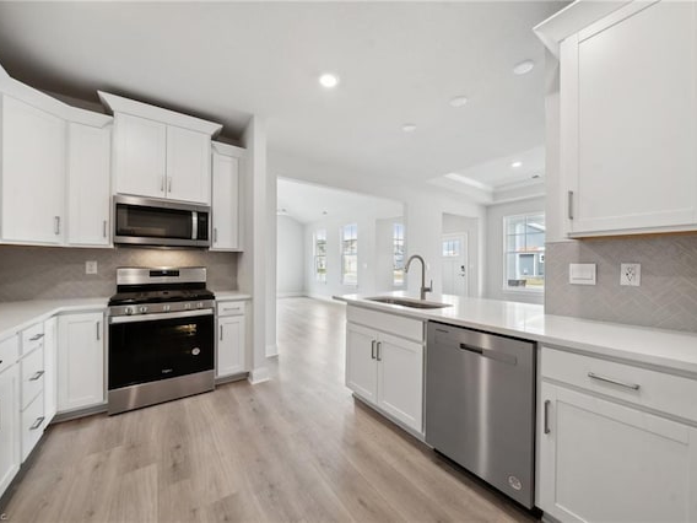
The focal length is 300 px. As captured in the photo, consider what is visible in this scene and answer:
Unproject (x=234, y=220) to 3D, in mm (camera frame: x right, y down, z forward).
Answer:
(-1210, -440, 3234)

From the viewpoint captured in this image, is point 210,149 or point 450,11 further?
point 210,149

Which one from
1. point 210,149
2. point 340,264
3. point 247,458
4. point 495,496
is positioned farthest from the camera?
point 340,264

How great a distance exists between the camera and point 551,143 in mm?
1680

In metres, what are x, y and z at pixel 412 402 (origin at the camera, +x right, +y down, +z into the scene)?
(0.44, 0.94, 1.99)

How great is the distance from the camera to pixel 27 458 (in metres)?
1.86

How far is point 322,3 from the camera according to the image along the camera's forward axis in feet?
5.67

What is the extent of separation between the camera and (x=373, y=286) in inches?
322

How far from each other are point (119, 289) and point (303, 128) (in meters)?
2.46

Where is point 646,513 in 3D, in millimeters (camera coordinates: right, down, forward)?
(1079, 913, 1045)

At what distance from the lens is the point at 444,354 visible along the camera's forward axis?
1.74 metres

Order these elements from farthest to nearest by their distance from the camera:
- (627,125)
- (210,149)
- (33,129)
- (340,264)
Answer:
(340,264) → (210,149) → (33,129) → (627,125)

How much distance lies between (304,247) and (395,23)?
9480 millimetres

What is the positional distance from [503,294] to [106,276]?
7363mm

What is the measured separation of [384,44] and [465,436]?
2.52 metres

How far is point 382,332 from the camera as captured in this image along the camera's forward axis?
2222 mm

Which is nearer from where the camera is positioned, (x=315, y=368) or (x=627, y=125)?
(x=627, y=125)

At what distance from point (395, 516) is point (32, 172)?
10.8ft

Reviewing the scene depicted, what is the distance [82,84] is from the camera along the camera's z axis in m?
2.55

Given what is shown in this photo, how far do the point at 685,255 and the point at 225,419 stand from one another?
3.02 m

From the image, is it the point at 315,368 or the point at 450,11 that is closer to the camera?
the point at 450,11

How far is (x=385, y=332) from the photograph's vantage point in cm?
219

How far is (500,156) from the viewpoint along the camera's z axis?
4227mm
